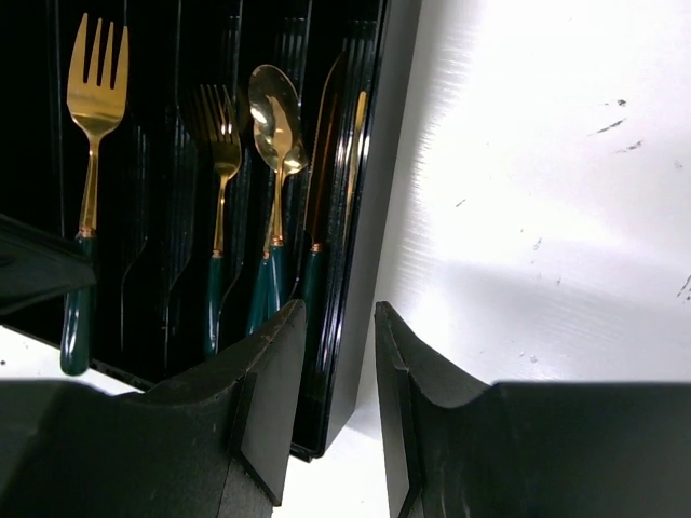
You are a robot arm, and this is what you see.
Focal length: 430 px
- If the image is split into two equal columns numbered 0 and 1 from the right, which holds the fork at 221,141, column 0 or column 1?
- Column 1
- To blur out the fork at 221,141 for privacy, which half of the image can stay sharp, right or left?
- Right
